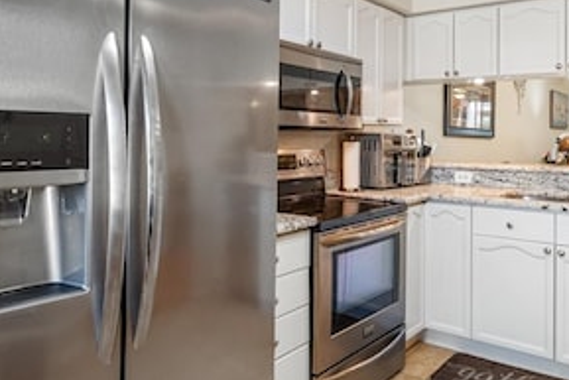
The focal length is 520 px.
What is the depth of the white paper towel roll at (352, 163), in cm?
330.5
